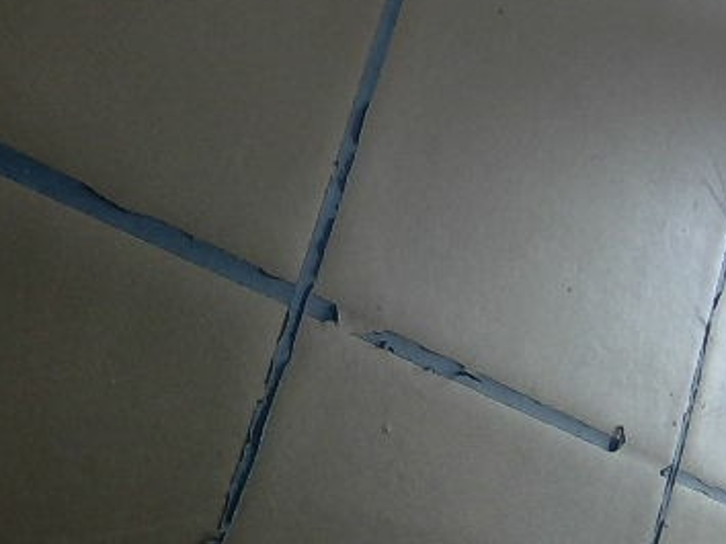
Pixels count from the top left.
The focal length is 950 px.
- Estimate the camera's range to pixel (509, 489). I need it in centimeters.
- 54.4 cm
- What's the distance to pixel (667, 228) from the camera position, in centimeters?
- 65.2 cm
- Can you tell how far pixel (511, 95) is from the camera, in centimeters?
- 51.9 cm
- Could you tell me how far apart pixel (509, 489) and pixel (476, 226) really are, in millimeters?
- 156 mm
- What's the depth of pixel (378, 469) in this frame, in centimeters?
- 46.6 cm
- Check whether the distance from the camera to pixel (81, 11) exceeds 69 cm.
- nope
